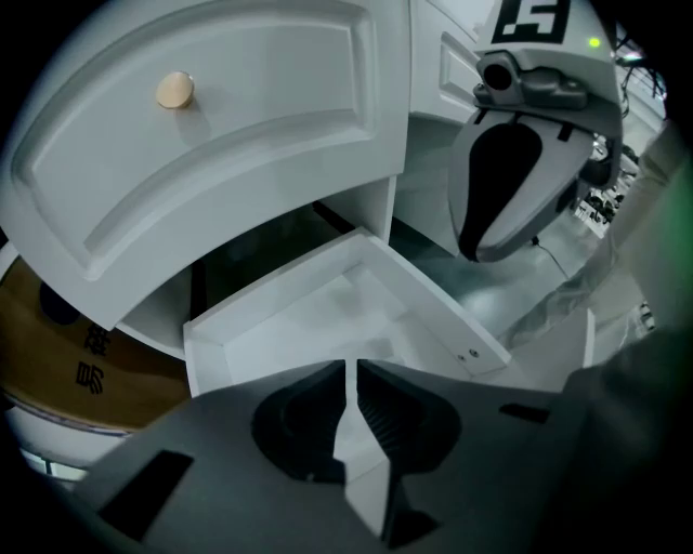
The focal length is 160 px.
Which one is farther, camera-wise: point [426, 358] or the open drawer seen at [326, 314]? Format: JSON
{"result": "open drawer seen at [326, 314]"}
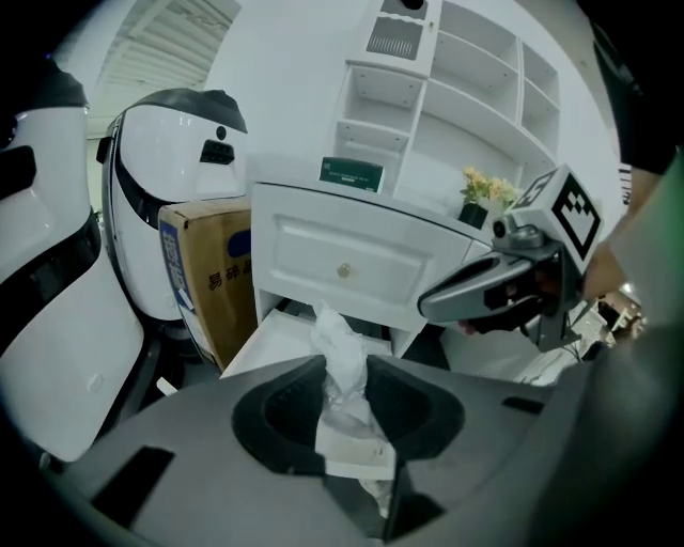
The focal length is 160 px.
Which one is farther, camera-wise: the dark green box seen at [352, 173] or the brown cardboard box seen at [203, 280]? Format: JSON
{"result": "dark green box"}
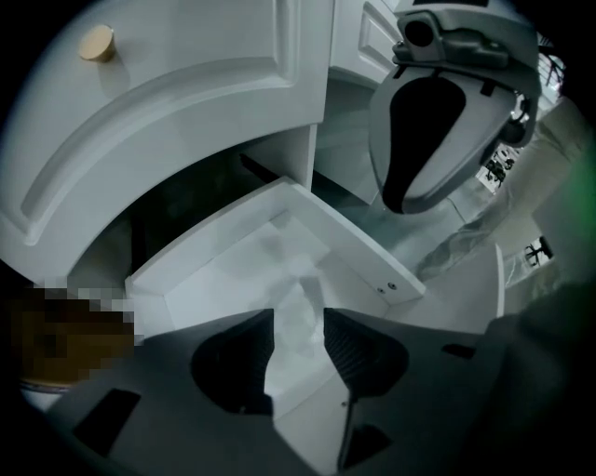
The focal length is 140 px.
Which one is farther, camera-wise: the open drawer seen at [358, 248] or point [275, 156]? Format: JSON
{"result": "point [275, 156]"}
